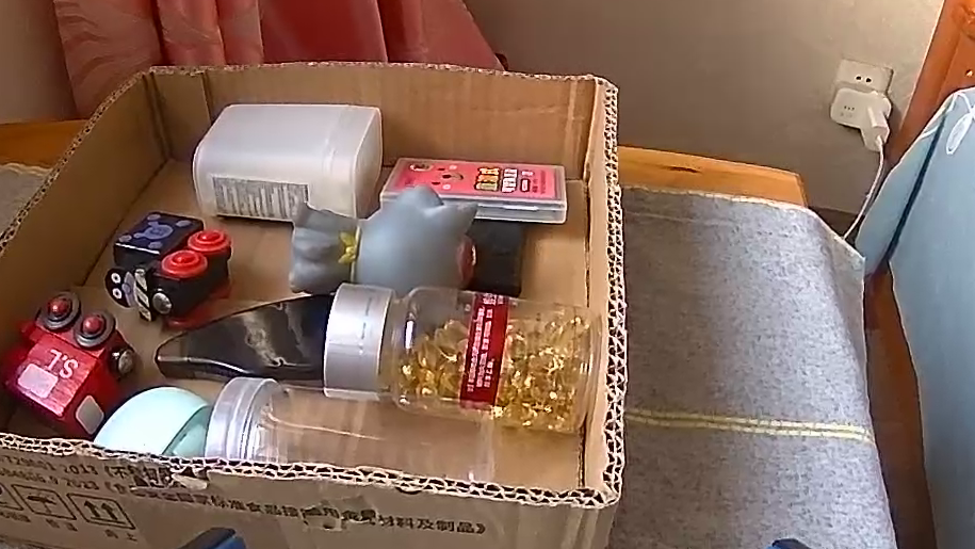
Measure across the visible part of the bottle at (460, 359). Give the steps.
Physical span ~ 4.3 cm
Edge pixels: (454, 413), (470, 291)
Span in the image = sqrt((470 - 454)**2 + (413 - 291)**2) = 123 px
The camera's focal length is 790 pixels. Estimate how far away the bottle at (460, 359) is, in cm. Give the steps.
Depth = focal length * physical span / span in the image = 790 * 4.3 / 123 = 27.6 cm
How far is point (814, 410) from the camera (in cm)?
33.4
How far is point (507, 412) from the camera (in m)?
0.272
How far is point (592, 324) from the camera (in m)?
0.288
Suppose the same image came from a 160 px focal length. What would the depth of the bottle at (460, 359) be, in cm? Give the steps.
Depth = focal length * physical span / span in the image = 160 * 4.3 / 123 = 5.6 cm
